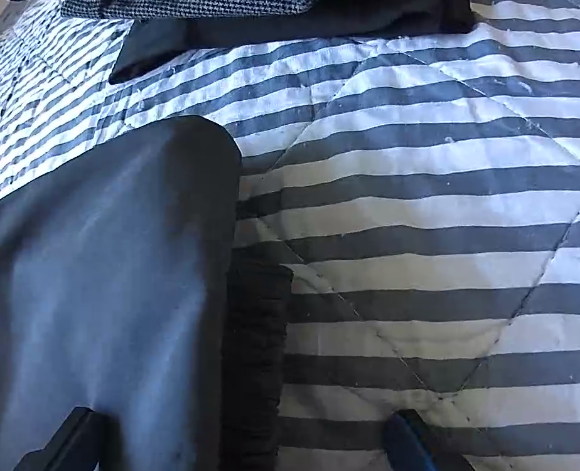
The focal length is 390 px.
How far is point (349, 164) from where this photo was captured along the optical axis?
148mm

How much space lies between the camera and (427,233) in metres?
0.127

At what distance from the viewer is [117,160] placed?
0.131 m

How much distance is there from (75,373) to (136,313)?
0.131ft

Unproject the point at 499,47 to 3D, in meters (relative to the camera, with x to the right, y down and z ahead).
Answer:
(0.094, -0.087, 0.140)

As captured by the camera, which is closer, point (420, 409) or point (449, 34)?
point (420, 409)

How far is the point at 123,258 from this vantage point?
0.114m

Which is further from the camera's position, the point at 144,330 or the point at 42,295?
the point at 42,295

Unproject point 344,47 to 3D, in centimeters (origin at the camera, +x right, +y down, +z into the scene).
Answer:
(2.8, -9.2, 17.3)

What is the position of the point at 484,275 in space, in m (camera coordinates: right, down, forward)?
(0.063, 0.010, 0.114)

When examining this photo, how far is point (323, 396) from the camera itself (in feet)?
0.389

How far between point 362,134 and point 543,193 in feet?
0.239

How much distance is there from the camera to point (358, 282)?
0.424 ft

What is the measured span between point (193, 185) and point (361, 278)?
0.062 metres

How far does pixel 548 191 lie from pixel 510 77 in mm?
53

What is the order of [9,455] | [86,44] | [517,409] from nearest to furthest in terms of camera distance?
[517,409]
[9,455]
[86,44]

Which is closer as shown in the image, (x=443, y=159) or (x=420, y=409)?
(x=420, y=409)

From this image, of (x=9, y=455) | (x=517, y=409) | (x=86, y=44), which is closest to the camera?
(x=517, y=409)

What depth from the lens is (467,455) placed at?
9.4cm

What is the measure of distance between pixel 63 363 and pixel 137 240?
0.058 metres

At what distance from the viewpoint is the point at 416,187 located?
13.4 cm

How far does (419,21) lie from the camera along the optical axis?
149 millimetres

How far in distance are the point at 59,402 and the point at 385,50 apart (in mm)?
203
